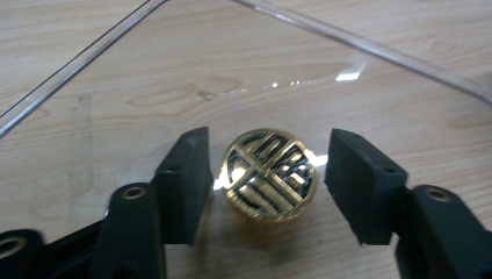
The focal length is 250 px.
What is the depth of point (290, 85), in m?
0.145
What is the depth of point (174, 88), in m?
0.139
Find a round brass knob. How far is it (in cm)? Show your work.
Location: (269, 174)
Endpoints: (224, 156), (313, 192)
Apparent span = √((313 - 224)² + (192 - 156)²) = 96 px
Physical span ≈ 3.1 cm
Distance = focal length × physical span / apparent span = 250 × 3.1 / 96 = 8.1 cm
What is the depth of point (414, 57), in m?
0.164
